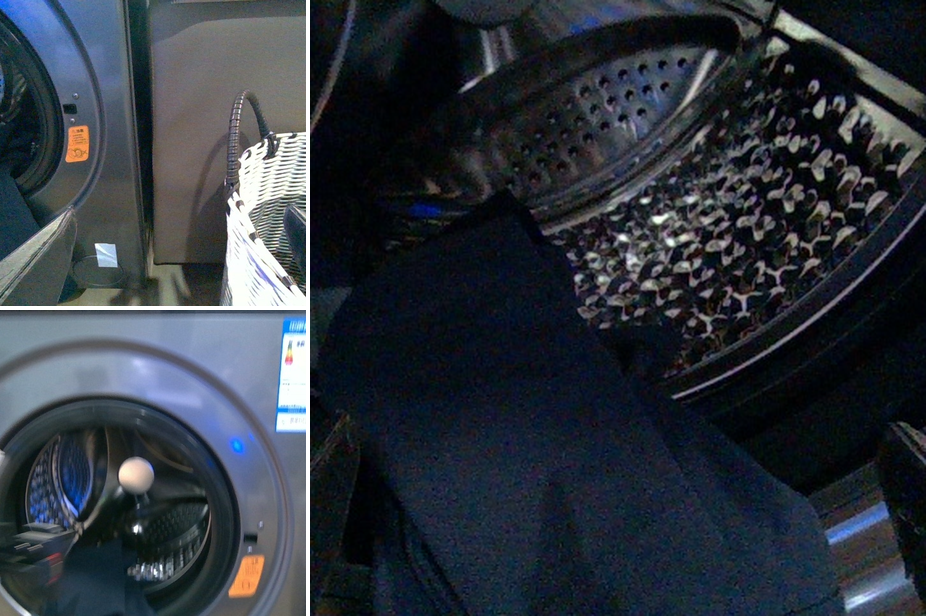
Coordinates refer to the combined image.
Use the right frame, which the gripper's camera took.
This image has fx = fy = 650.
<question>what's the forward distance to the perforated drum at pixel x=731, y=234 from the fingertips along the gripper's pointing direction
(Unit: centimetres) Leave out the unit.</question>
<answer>39.0</answer>
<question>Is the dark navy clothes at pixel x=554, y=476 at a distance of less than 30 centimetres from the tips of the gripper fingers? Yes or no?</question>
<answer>Yes</answer>
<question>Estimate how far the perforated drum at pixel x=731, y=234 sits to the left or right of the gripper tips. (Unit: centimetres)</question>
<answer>13.0 to the right</answer>
